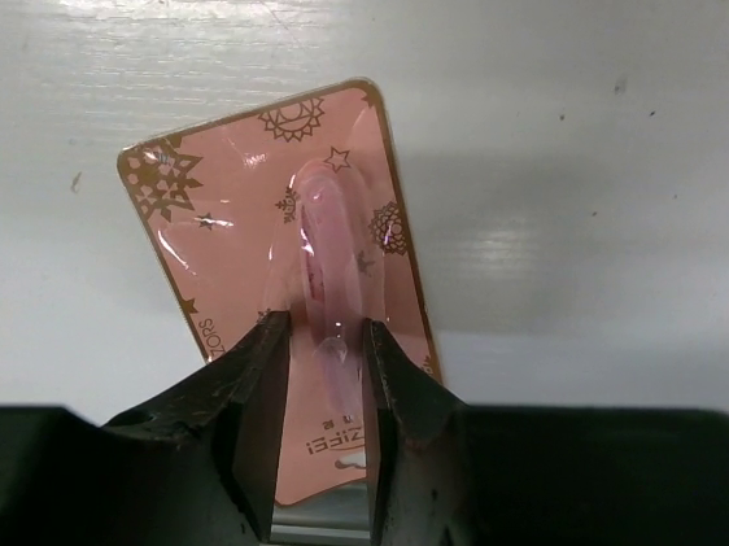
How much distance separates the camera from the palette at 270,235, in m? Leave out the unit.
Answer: 0.145
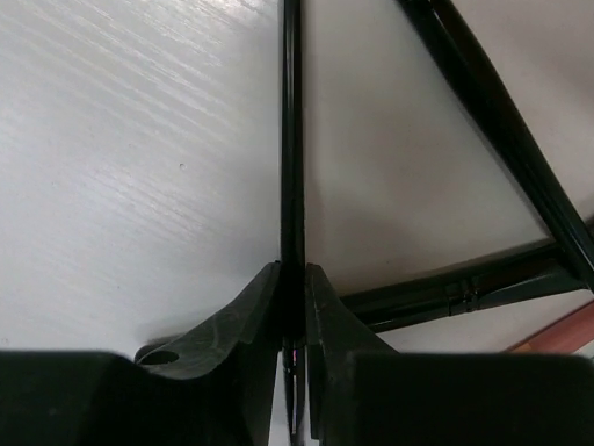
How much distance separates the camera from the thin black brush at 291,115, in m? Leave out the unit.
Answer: 0.132
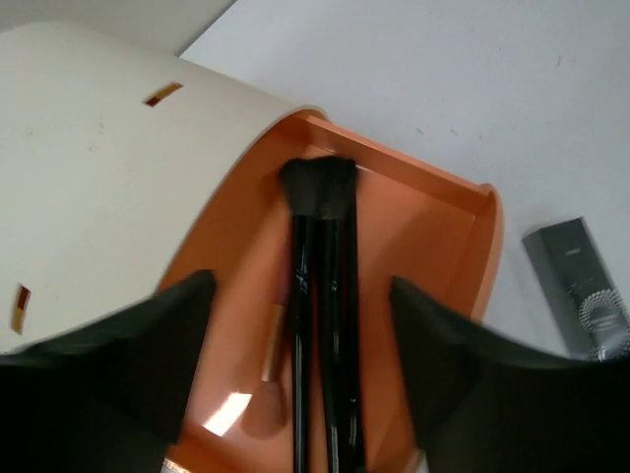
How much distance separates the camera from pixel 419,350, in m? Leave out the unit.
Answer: 0.105
